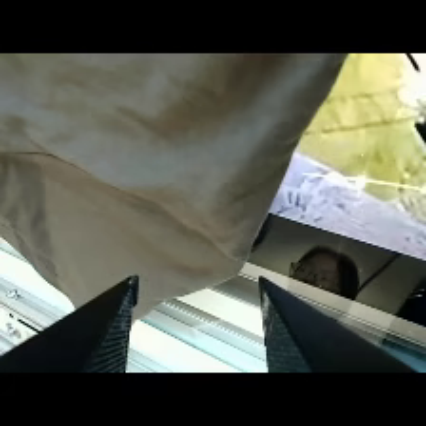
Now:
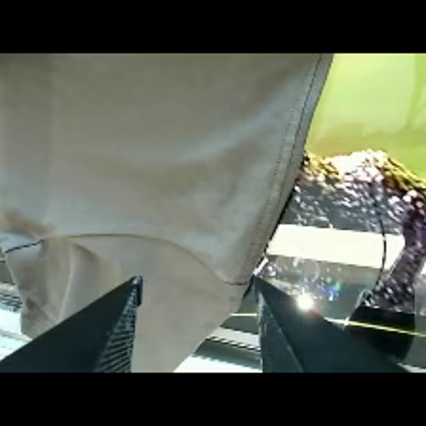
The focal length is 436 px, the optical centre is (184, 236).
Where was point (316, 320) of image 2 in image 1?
on the gripper
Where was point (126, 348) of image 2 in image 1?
on the gripper
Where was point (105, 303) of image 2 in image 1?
on the gripper
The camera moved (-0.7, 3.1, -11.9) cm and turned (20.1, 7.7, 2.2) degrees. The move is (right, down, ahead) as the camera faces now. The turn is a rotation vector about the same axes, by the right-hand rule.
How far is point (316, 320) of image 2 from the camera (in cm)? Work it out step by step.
Match in image 1: it moves with the camera, so can't triangulate
Depth by eye: about 12.6 cm
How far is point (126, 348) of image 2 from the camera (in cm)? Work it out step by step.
Match in image 1: it moves with the camera, so can't triangulate
Depth by eye: about 14.9 cm
